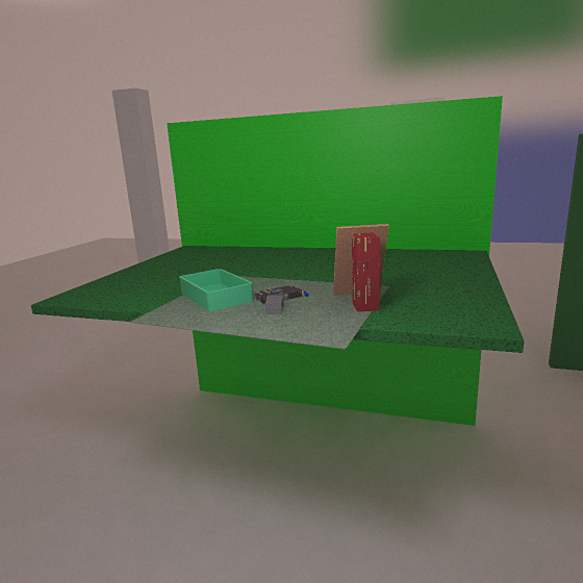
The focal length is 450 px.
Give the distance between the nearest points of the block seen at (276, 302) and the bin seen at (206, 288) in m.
roughly 0.062 meters

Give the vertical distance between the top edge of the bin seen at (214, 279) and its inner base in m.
roughly 0.043 meters

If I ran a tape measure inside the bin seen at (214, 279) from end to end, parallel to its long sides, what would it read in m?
roughly 0.201 meters

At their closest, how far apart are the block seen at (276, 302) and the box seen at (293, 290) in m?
roughly 0.016 meters

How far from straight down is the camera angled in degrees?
roughly 73 degrees

